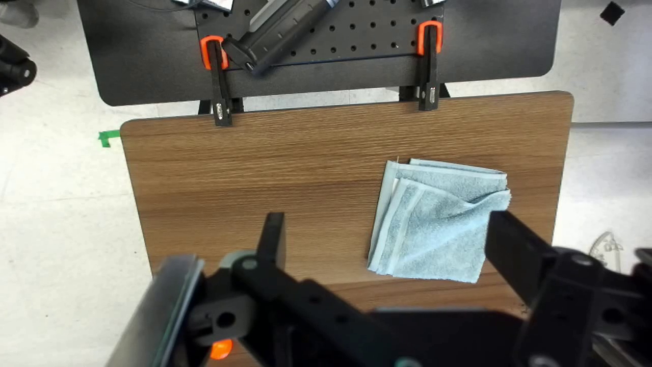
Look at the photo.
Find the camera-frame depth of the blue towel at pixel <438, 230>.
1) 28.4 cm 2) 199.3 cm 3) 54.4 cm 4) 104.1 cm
3) 54.4 cm
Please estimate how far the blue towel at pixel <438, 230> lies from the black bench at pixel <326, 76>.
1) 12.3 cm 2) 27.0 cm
2) 27.0 cm
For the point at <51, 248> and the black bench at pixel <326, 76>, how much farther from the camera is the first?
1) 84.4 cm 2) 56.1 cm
1) 84.4 cm
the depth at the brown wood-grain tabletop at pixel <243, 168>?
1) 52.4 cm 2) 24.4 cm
1) 52.4 cm
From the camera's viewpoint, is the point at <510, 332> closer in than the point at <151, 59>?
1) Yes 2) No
1) Yes
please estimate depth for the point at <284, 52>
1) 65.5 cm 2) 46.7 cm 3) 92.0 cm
2) 46.7 cm
